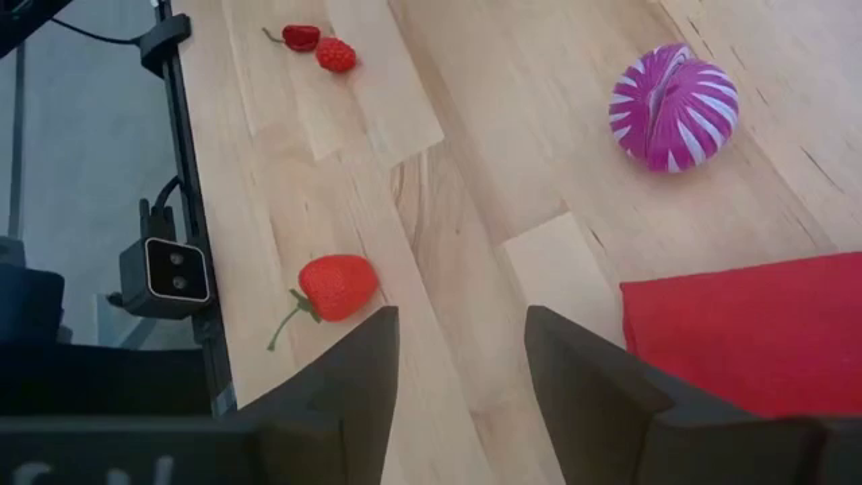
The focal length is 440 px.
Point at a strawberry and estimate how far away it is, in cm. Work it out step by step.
Location: (340, 283)
Edges: (303, 269), (324, 318)
Size in pixels = sqrt((324 - 303)**2 + (318 - 269)**2) = 53 px
Actual size ~ 3.1 cm
Distance = focal length * actual size / size in pixels = 440 * 3.1 / 53 = 25.7 cm
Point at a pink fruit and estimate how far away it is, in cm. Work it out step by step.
Location: (675, 100)
Edges: (623, 75), (721, 145)
Size in pixels = sqrt((721 - 623)**2 + (145 - 75)**2) = 120 px
Actual size ~ 5.4 cm
Distance = focal length * actual size / size in pixels = 440 * 5.4 / 120 = 19.8 cm
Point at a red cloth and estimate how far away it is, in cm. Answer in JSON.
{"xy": [749, 330], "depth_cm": 17.6}
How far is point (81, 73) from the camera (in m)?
2.03
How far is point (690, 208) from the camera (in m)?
0.22
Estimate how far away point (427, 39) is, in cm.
30.2
